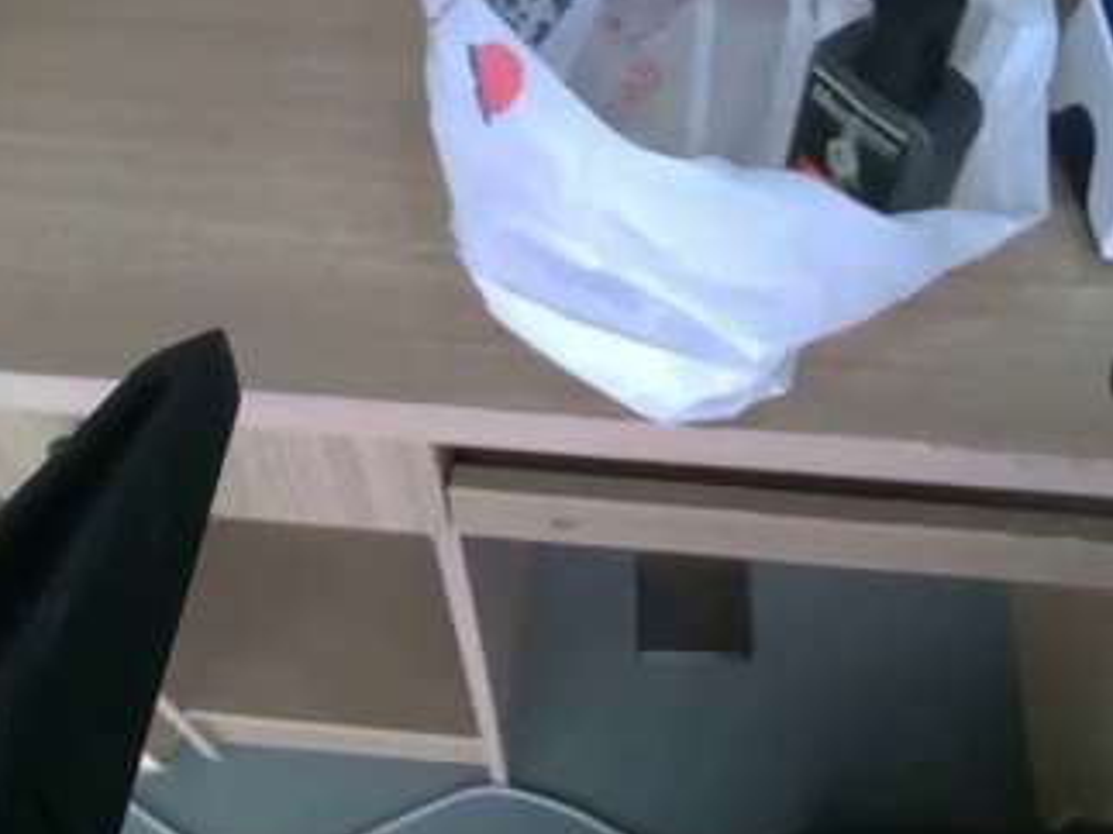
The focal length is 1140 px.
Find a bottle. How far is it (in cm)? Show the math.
Pixel: (890, 115)
Opposite edges: (815, 65), (981, 110)
Apparent size = sqrt((981 - 815)^2 + (110 - 65)^2) = 172 px
Actual size: about 6.2 cm
Distance from the camera = focal length * actual size / apparent size = 1140 * 6.2 / 172 = 41.1 cm
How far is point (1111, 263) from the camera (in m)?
0.497
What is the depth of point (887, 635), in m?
1.148
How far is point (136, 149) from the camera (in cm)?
52.0
